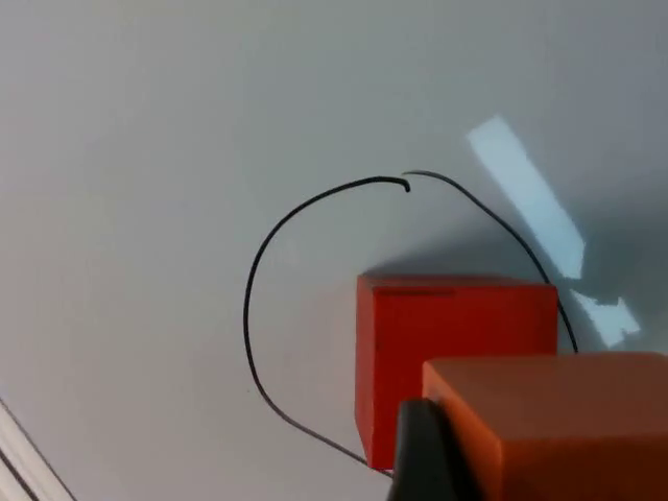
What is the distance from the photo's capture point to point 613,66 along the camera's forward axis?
23.1cm

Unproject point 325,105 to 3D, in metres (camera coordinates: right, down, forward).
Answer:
(-0.004, -0.055, 0.227)

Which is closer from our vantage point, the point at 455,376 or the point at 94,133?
the point at 455,376

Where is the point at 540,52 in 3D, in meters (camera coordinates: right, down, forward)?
(0.072, -0.075, 0.230)

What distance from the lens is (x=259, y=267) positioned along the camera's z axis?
22.6cm

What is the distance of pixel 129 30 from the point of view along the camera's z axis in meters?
0.23

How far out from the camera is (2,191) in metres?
0.22

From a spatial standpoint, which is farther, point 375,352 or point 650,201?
point 650,201

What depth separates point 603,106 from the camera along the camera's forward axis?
0.758ft

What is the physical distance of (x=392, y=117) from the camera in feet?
0.75

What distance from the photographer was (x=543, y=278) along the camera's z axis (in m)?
0.23

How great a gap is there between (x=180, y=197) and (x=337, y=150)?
2.28 inches

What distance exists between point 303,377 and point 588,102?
141 mm

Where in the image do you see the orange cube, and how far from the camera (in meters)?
[564, 423], 0.095 meters

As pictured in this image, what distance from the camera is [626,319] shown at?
23.2 centimetres

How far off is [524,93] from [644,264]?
7.5 centimetres

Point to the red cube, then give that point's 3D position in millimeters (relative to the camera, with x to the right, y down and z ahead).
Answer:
[459, 321], at (33, 16, 173)

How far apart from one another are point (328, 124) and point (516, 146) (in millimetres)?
68

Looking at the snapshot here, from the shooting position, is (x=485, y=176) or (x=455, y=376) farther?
(x=485, y=176)
